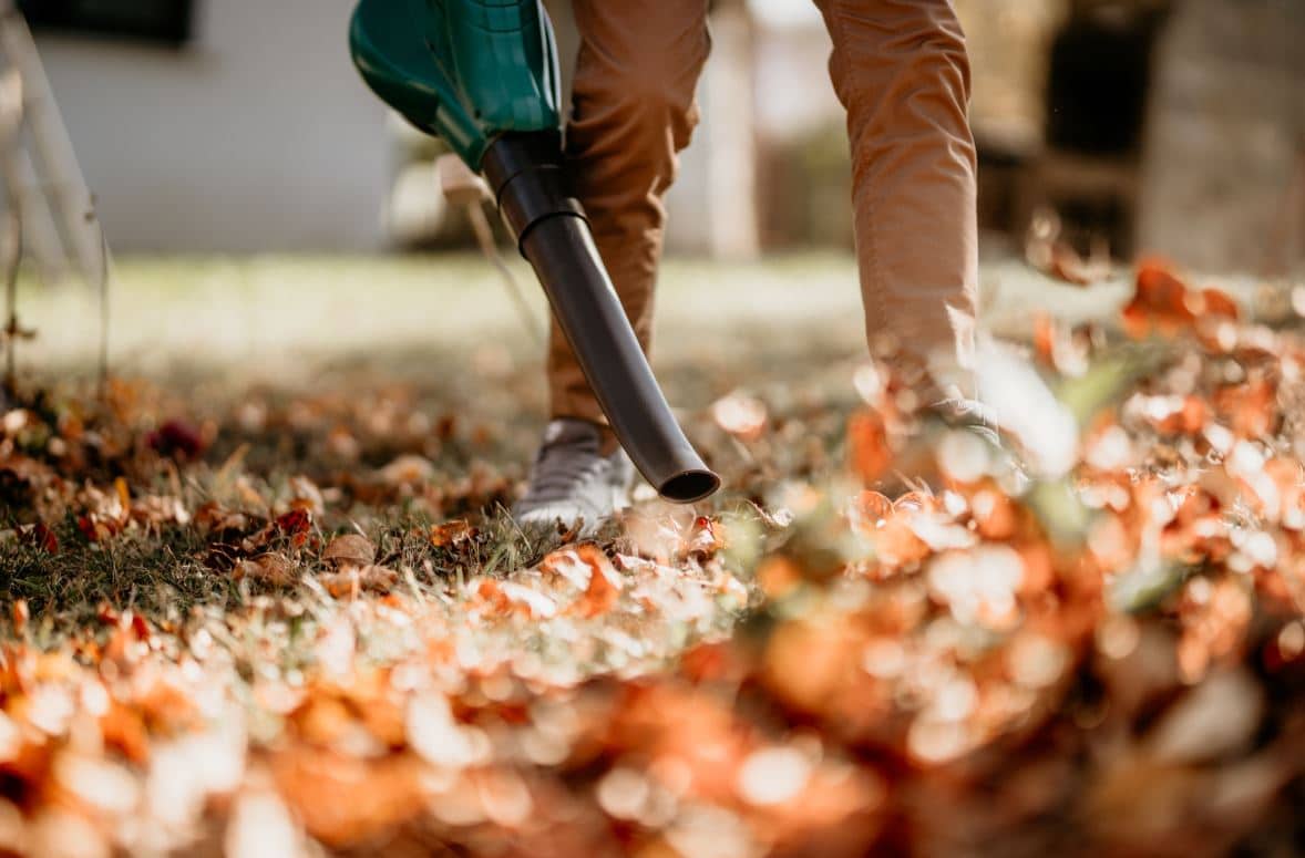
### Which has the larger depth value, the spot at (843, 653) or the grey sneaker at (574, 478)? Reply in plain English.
The grey sneaker at (574, 478), it's more distant.

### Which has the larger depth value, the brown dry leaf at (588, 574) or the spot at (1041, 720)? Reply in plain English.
The brown dry leaf at (588, 574), it's more distant.

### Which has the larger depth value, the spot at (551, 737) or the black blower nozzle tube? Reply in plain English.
The black blower nozzle tube, it's more distant.

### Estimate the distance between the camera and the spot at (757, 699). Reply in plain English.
160 cm.

